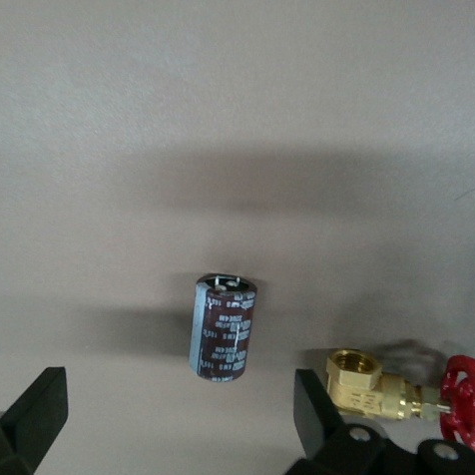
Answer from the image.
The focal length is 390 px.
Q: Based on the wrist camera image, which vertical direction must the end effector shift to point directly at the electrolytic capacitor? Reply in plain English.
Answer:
The gripper should go up.
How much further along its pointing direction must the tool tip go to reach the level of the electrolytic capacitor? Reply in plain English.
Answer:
About 0.8 inches, forward only.
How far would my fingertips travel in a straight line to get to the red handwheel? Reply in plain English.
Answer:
approx 5.1 inches
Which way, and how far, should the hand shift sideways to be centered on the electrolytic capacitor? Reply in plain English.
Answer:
Roughly 0.8 inches to the right.
